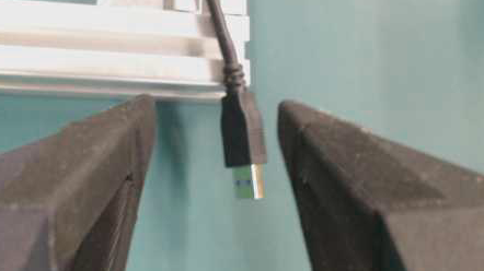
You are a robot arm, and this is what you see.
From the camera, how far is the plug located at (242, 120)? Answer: It's 26.2 centimetres away.
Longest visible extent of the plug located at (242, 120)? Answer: Around 4.2 centimetres long.
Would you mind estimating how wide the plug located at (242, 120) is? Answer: My estimate is 1.6 centimetres.
